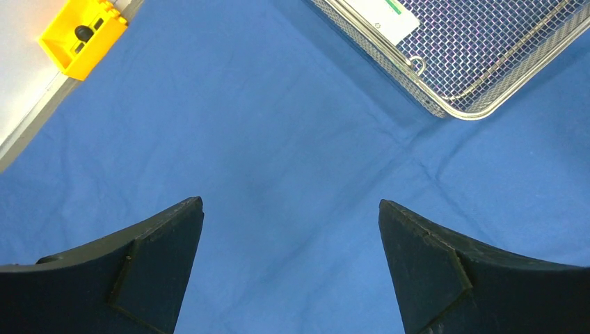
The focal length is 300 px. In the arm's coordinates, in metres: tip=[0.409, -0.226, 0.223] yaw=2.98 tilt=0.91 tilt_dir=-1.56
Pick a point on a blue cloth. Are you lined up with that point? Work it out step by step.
Blue cloth: at (232, 109)
Going straight down, the gripper lands at: (328, 187)
Offset right in the image ≈ -0.115 m
Offset up in the image ≈ 0.093 m
Image right, in the arm's axes = (cos(yaw), sin(yaw)) = (cos(2.98), sin(2.98)) = (-0.987, 0.161)
Image up, in the arm's axes = (-sin(yaw), cos(yaw)) = (-0.161, -0.987)
Move = offset right * image right + offset up * image up = -0.115 * (-0.987, 0.161) + 0.093 * (-0.161, -0.987) = (0.099, -0.110) m
New position = tip + move = (0.409, -0.226) + (0.099, -0.110) = (0.508, -0.336) m
Length of the move = sqrt(0.099^2 + (-0.110)^2) = 0.148 m
Lined up (within 0.02 m)? 0.148 >= 0.02, so no
